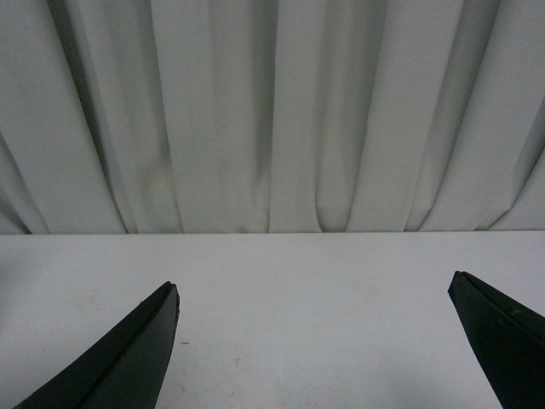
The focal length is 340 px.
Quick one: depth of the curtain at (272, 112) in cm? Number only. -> 44.0
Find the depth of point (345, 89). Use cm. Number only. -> 42.3
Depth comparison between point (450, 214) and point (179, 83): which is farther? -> point (450, 214)
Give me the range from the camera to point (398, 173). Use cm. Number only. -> 47.2
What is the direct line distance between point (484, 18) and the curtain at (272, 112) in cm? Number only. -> 26.1
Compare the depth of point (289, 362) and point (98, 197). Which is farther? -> point (98, 197)
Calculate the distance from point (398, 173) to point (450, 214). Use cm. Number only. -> 13.4
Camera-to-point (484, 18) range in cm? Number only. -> 37.8
